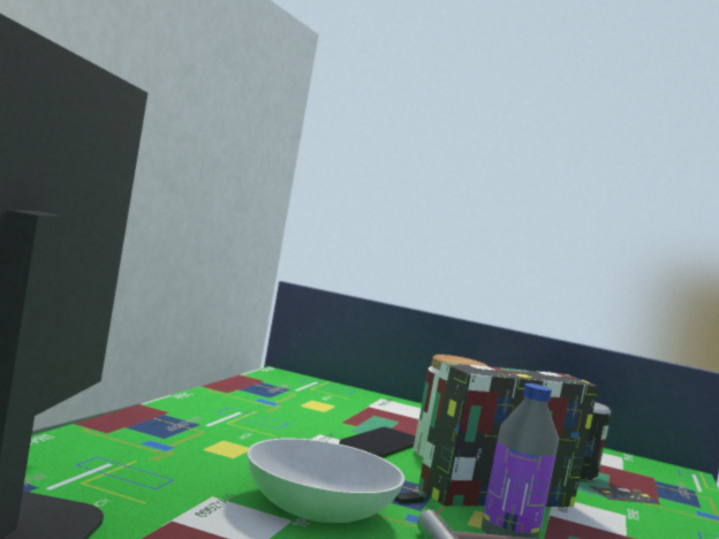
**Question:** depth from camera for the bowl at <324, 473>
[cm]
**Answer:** 97.7

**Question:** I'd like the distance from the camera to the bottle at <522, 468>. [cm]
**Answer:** 90.7

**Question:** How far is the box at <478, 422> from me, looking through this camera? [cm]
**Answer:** 100.2

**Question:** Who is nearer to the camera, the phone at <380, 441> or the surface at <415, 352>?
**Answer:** phone at <380, 441>

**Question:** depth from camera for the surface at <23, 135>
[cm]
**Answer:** 64.7

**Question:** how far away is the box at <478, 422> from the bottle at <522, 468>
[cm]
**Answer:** 10.7

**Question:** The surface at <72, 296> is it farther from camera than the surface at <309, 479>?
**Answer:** no

